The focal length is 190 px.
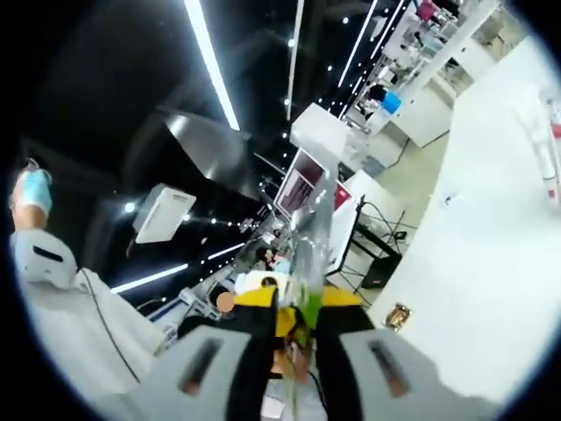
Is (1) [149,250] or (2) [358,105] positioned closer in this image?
(1) [149,250]

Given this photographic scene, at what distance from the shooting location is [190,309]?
397.4cm

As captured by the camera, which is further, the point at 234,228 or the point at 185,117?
the point at 234,228

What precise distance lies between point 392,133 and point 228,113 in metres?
2.965

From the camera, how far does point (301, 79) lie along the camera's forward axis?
132.56 inches

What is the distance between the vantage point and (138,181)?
1.749 meters

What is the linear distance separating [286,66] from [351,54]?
2.538 meters

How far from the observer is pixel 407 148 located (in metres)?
3.071

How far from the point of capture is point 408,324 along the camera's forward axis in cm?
25.7

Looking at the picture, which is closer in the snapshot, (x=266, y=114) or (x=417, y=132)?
(x=417, y=132)

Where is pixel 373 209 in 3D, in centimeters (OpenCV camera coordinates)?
(88.4, 4.3, 189.8)

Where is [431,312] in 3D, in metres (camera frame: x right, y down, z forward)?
(0.257, 0.200, 0.224)

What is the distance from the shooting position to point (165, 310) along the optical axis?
11.959 ft

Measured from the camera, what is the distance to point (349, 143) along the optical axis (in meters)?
3.935

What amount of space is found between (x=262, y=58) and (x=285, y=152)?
10.784 feet

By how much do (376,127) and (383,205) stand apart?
6.047ft

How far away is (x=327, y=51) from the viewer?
3057 mm
